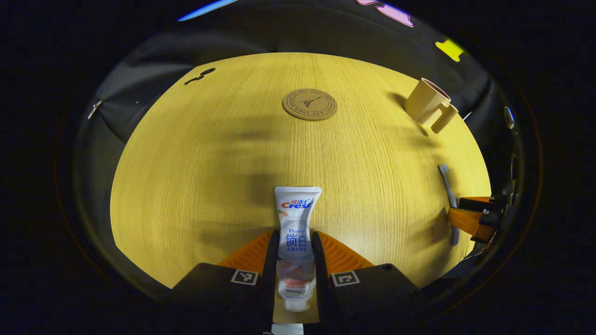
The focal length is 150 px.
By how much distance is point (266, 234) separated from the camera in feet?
0.417

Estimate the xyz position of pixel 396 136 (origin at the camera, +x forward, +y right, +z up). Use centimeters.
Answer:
(20.7, 16.8, 6.6)

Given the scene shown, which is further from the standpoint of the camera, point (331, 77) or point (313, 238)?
point (331, 77)

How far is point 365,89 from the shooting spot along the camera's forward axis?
0.259 meters

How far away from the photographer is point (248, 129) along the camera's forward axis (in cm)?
19.7

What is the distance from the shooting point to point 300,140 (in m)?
0.193

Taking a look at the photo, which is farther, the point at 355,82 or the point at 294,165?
the point at 355,82

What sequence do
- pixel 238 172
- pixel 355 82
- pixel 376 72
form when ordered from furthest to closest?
pixel 376 72 > pixel 355 82 > pixel 238 172

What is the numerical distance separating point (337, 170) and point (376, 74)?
15.53 inches

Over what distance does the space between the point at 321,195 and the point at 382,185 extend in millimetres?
85

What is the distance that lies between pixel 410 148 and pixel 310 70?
28.8 centimetres

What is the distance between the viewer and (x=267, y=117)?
0.207 meters

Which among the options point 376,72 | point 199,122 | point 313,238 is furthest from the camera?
point 376,72

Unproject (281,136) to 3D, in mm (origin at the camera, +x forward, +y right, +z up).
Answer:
(194, -22, 52)

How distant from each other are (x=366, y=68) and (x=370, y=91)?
181 mm

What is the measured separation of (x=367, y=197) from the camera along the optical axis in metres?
0.164

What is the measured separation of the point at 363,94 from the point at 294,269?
341mm

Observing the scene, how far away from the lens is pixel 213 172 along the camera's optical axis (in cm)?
16.9

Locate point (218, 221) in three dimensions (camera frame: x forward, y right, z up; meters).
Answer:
(0.145, -0.091, -0.066)

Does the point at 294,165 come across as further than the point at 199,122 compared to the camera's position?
No

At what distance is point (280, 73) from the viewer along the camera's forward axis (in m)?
0.264

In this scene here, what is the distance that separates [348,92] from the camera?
0.803 ft

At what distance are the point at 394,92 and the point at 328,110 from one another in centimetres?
23.6
